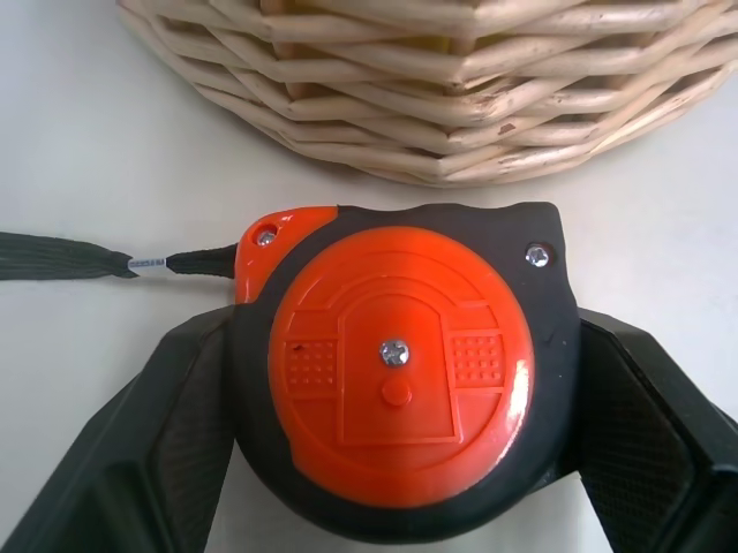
Question: How far does the camera sit from the round red-orange tape measure at 399,369?
Answer: 70 millimetres

Question: Does pixel 117,298 or pixel 446,368 sit farther from the camera?
Answer: pixel 117,298

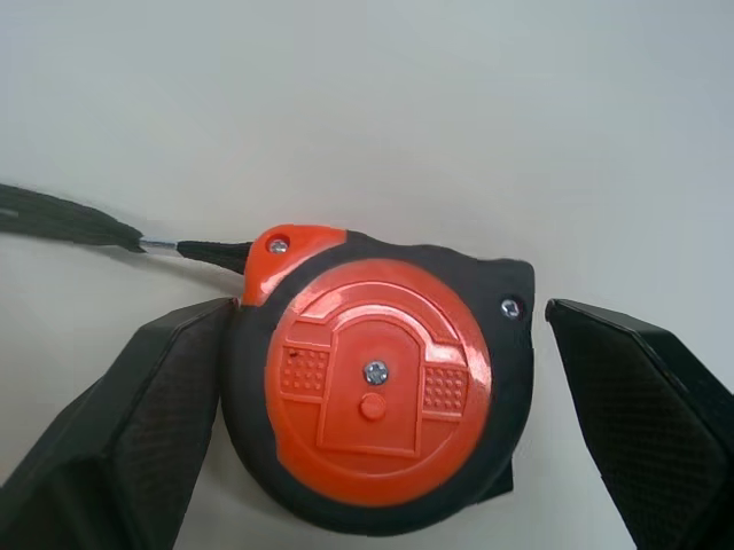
Question: How far does the camera sit from pixel 201,426?
Answer: 78 millimetres

Question: Does pixel 64,224 or the red-orange tape measure at 374,394 sit farther from the camera?
Answer: pixel 64,224

